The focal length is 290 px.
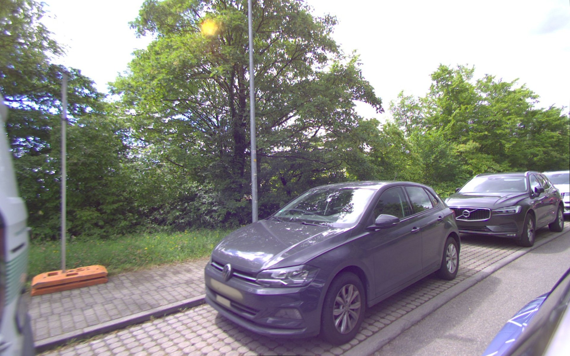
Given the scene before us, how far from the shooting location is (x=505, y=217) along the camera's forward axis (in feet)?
20.3

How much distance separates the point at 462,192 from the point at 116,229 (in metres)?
9.57

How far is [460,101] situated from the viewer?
21527 millimetres

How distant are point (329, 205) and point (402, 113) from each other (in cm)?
1921

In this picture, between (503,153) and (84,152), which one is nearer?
(84,152)

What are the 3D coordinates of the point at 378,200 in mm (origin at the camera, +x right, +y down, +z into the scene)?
(1111, 284, 3371)

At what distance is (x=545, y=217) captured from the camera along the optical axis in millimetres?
6875

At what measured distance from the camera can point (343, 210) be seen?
4.81 metres

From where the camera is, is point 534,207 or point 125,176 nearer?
point 534,207

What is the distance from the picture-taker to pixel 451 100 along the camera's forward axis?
2158cm

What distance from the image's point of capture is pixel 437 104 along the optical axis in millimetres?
22189

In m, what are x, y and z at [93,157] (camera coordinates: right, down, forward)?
(-5.10, -0.46, 8.03)

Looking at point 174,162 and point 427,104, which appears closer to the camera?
point 174,162

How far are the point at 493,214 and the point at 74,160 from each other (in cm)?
1005

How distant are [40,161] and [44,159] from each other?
0.20 m

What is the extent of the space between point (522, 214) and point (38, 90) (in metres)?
15.6

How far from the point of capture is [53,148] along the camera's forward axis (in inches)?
307

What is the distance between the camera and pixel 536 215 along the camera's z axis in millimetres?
6486

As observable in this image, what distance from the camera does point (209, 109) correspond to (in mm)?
12941

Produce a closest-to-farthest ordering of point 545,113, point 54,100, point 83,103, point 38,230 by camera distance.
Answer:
1. point 38,230
2. point 83,103
3. point 54,100
4. point 545,113

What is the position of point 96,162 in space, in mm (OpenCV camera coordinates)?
(-5311, -349, 8484)

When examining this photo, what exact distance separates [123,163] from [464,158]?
2146 cm

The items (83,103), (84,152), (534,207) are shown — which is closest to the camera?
(534,207)
